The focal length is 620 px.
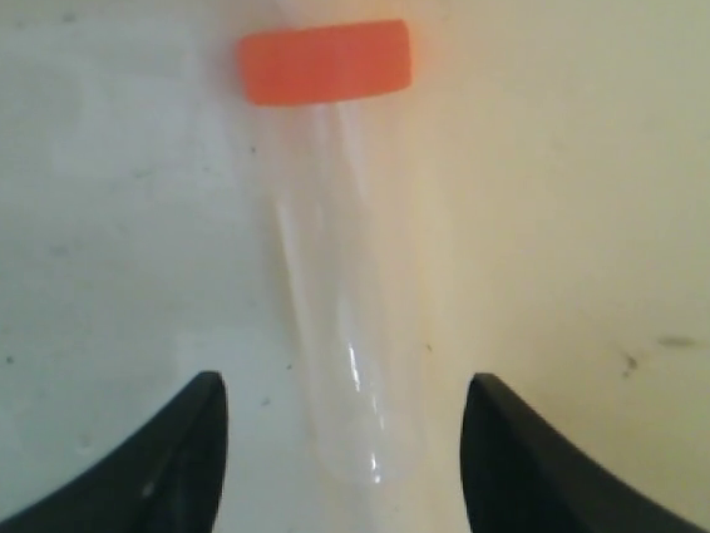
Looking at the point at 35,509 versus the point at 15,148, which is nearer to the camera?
the point at 35,509

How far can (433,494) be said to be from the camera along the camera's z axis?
178mm

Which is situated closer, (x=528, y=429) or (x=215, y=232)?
(x=528, y=429)

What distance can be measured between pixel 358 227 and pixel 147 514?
90 millimetres

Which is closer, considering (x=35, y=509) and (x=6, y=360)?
(x=35, y=509)

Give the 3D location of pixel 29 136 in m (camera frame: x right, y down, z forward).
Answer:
(-0.060, -0.024, 0.114)

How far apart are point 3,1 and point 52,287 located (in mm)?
52

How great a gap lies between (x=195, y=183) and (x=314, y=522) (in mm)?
95

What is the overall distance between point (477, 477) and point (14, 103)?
0.11m

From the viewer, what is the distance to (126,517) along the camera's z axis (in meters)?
0.07

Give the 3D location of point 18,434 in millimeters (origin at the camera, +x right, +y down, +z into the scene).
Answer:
(-68, 34, 126)

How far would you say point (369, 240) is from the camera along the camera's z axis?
0.493ft

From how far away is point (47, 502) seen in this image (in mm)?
73

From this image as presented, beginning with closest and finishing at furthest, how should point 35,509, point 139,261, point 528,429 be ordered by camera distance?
point 35,509 < point 528,429 < point 139,261

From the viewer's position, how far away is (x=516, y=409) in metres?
0.10

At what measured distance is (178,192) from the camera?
129 millimetres

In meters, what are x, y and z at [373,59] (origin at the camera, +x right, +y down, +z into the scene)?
(0.004, -0.043, 0.128)

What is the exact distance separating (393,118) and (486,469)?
8.0cm

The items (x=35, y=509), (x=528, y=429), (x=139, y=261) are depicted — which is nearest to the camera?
(x=35, y=509)

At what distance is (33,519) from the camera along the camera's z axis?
6.8cm

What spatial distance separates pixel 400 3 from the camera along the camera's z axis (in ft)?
0.45

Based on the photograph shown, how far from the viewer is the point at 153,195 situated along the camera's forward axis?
127 millimetres

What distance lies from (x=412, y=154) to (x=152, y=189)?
0.197 ft
